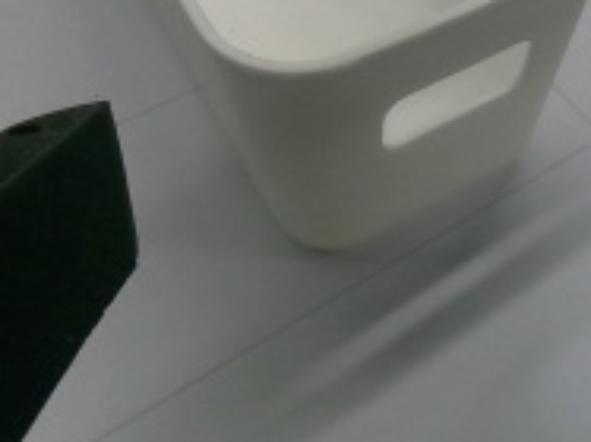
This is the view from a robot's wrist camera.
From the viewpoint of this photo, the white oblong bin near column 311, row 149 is 15.1 cm away.
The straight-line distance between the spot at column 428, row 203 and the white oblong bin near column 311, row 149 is 6.6 cm.
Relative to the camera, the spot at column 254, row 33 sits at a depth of 25.5 cm.
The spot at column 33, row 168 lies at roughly 7.6 cm from the camera.
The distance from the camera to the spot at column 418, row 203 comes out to 20.1 cm.
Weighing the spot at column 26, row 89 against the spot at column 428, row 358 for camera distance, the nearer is the spot at column 428, row 358.
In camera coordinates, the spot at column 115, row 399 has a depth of 20.1 cm.
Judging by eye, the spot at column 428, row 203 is 20.5 cm from the camera.
